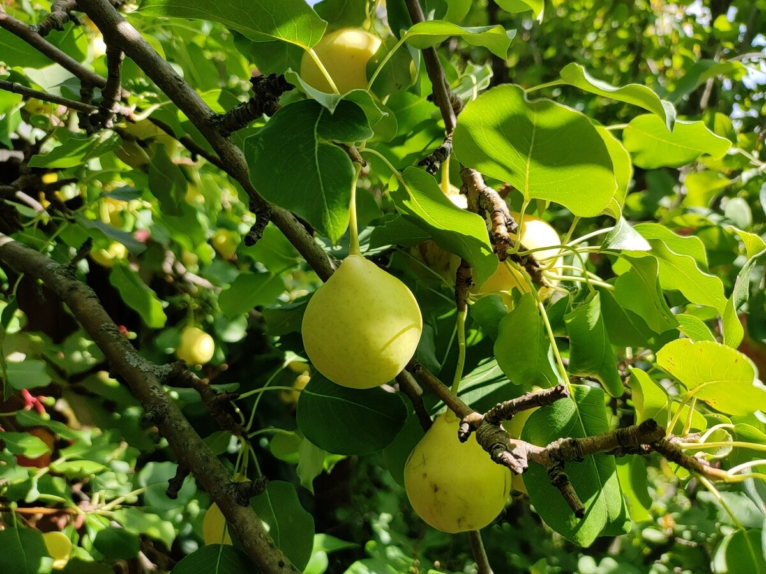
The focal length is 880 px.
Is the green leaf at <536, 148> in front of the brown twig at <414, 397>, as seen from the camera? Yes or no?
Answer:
Yes
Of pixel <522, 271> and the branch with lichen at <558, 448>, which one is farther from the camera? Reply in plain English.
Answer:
Pixel <522, 271> is deeper.
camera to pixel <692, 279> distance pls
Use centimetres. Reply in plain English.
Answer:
36.9 cm or so.
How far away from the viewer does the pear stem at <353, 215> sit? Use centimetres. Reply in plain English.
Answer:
Approximately 35.3 cm.
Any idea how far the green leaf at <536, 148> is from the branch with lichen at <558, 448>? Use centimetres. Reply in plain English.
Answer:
I get 11.1 cm.
